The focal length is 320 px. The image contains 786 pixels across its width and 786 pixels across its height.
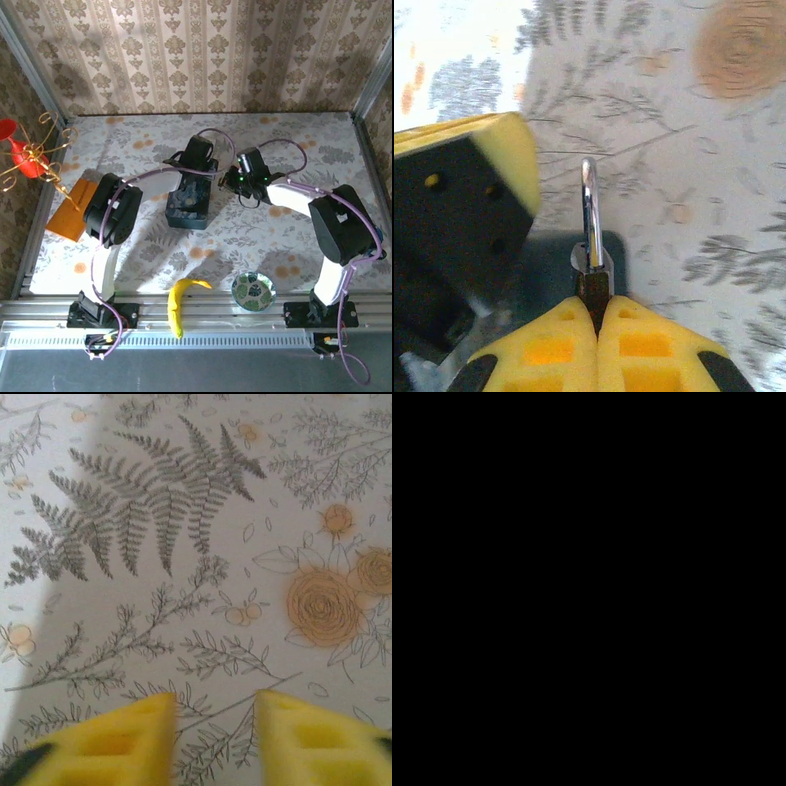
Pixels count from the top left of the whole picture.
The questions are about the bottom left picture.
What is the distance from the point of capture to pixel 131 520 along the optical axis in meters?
0.180

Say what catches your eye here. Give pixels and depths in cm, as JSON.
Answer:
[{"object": "floral tablecloth", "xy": [191, 517], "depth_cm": 18.3}]

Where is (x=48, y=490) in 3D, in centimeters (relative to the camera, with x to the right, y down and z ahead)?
(-8.4, -5.7, 18.5)

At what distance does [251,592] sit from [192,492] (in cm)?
7.0

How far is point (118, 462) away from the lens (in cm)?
19.3

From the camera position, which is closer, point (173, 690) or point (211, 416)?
point (173, 690)

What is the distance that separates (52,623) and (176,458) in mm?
120

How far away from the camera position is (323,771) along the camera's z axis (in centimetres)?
5.3

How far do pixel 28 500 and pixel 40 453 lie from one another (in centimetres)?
3.4

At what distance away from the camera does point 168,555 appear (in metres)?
0.174

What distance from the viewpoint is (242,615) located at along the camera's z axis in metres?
0.164

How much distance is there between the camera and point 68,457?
19.3 cm

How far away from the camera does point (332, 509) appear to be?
0.619 ft

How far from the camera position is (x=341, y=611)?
16.7 cm

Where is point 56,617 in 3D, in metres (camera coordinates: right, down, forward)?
(-0.069, 0.014, 0.160)

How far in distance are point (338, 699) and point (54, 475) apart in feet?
0.648
